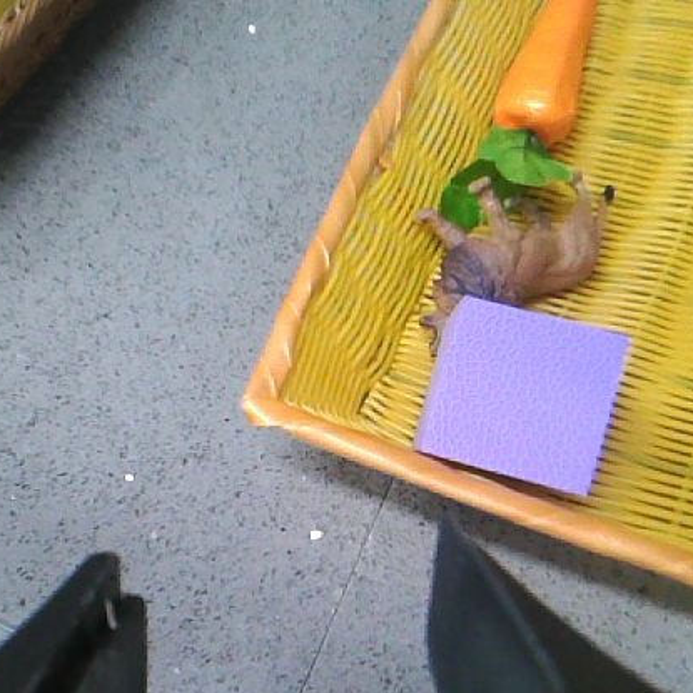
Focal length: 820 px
How far away is the toy carrot @ 546,67 from the hand's fingertips?
37.8 cm

Which way is the small brown toy animal @ 523,261, left or right of the gripper jaws?
right

Sideways move to line up with the purple block @ 523,396, please.
right 8.8 cm

how far ahead along the gripper direction is the small brown toy animal @ 523,261
26.4 cm

Need to know: does aligning with the yellow wicker basket @ 323,376 require a leftward move of the jaws? True or false?
false

